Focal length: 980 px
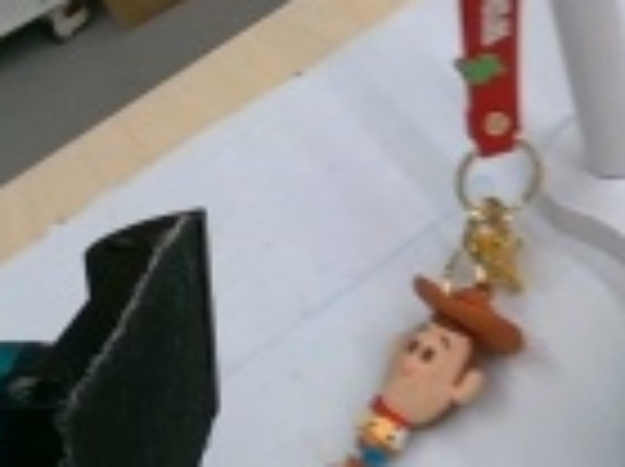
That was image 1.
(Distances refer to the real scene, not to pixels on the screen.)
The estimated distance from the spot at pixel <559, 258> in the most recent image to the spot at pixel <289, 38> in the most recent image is 23.5 cm.
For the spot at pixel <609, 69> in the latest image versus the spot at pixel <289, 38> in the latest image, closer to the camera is the spot at pixel <609, 69> in the latest image.
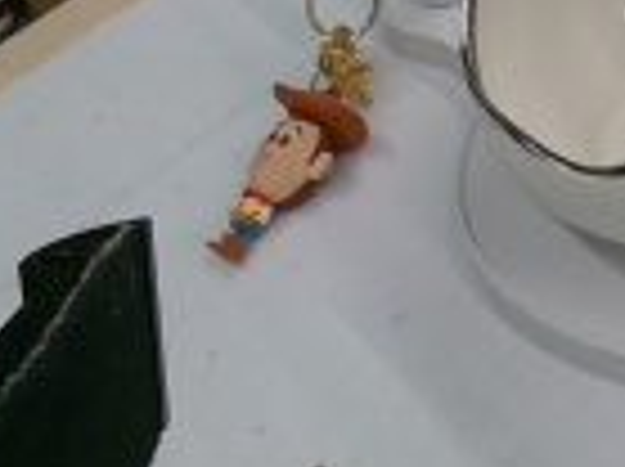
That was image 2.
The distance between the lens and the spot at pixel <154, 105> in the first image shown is 51.8 cm.
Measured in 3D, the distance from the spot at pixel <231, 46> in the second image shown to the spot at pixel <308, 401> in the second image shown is 21.1 cm.
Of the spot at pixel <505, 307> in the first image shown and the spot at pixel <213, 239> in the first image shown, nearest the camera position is the spot at pixel <505, 307> in the first image shown.
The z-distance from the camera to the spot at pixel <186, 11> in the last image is 49.5 cm.
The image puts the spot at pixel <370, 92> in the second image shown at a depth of 39.6 cm.
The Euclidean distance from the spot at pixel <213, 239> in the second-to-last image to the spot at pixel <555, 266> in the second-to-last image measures 14.5 cm.
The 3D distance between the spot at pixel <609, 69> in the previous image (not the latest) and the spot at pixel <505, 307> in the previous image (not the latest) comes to 8.5 cm.
